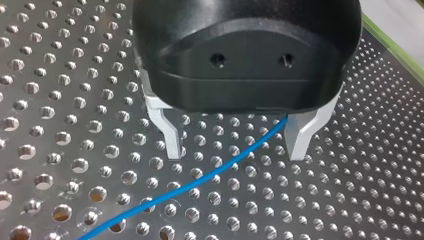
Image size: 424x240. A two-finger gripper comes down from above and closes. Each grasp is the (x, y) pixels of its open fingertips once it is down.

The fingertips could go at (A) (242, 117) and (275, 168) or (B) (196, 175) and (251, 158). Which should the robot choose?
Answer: A

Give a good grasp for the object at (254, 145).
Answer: [[211, 154], [233, 184]]

